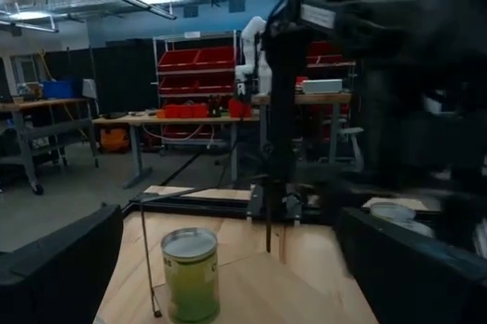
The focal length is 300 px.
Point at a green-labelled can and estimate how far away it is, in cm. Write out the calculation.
Location: (190, 243)
Edge pixels: (165, 279), (217, 277)
Size in the image = sqrt((217 - 165)^2 + (279 - 277)^2) = 52 px
Real size: about 6.0 cm
Depth = focal length * real size / size in the image = 300 * 6.0 / 52 = 34.6 cm
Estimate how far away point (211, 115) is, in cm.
334.3
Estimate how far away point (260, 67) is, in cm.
263.1
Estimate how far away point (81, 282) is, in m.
0.08
